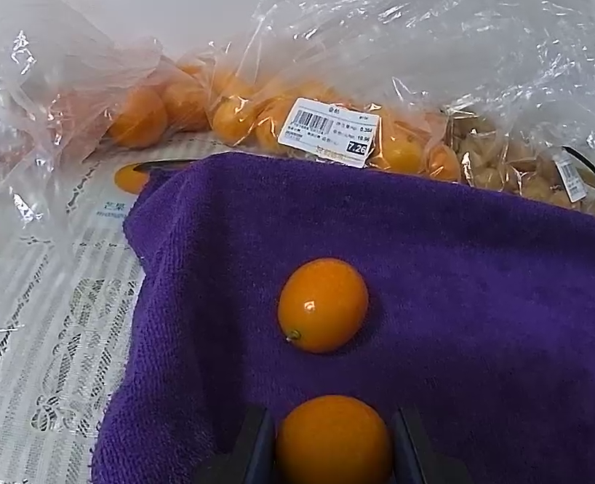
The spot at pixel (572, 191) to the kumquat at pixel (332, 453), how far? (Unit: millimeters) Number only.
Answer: 260
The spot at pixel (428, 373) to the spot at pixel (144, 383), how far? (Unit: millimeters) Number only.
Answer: 107
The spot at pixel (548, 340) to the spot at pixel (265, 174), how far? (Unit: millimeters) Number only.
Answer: 155
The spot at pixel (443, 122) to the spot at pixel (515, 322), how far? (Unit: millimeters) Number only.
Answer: 159
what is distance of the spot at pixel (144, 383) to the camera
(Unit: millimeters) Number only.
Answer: 110
